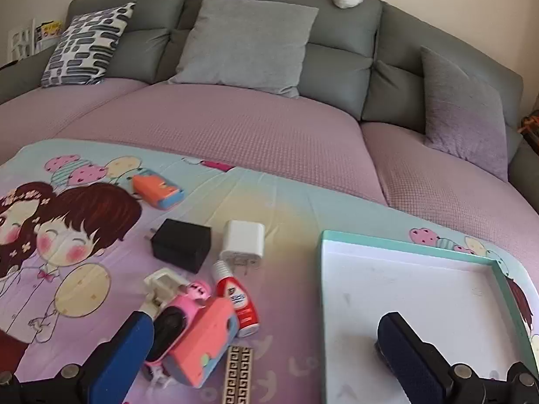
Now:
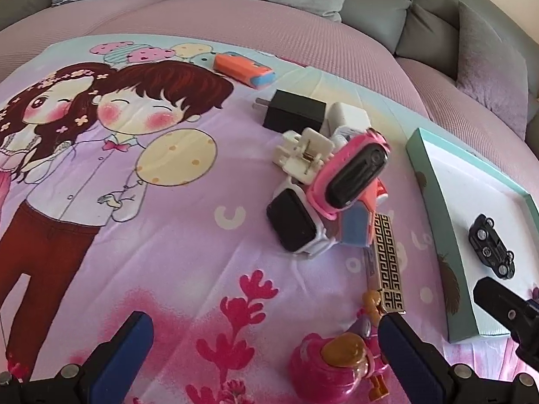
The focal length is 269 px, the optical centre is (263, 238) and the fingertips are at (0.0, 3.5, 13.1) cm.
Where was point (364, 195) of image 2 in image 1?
[173, 350]
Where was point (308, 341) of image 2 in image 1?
out of view
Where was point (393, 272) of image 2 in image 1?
out of view
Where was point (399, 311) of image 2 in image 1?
out of view
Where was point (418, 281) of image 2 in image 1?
out of view
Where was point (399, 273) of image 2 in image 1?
out of view
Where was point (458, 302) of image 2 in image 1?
out of view
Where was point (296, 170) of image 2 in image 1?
[147, 315]
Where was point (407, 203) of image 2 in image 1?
[296, 324]
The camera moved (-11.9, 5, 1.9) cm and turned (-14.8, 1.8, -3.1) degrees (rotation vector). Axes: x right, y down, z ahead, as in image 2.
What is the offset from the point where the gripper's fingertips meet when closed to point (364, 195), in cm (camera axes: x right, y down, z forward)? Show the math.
Same point in image 1: (173, 350)
Lens distortion: too large to triangulate
Depth by eye ≈ 14.2 cm
Right of the camera ≈ 5.7 cm
Down from the camera ≈ -2.4 cm
From the fingertips = (right, down, depth) − fingertips = (5.7, -2.4, 14.2) − (0.0, 3.5, 13.1) = (5.7, -5.9, 1.1) cm
Would the fingertips close on that exact spot? no
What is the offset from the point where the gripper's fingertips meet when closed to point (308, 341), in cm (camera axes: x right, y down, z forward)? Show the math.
Same point in image 1: out of view, so can't triangulate
Depth by eye ≈ 12.8 cm
Right of the camera ≈ 2.3 cm
Down from the camera ≈ 5.2 cm
From the fingertips = (right, down, depth) − fingertips = (2.3, 5.2, 12.8) − (0.0, 3.5, 13.1) = (2.3, 1.7, -0.3) cm
Would the fingertips close on that exact spot? maybe
